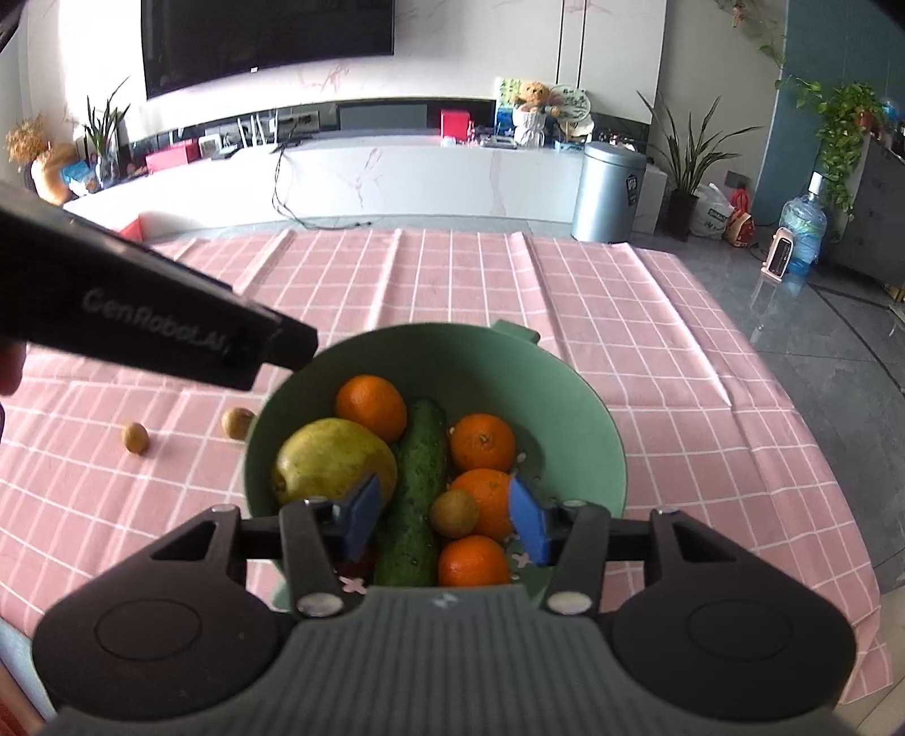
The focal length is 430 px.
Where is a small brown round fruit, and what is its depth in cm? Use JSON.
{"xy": [453, 512], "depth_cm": 21.0}
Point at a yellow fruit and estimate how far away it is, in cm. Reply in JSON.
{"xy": [328, 456], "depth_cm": 19.4}
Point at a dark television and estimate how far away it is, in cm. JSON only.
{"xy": [315, 31], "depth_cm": 119.4}
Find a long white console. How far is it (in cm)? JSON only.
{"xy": [375, 175], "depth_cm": 153.2}
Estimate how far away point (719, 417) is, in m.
0.324
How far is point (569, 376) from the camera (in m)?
0.244
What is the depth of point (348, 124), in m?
1.616
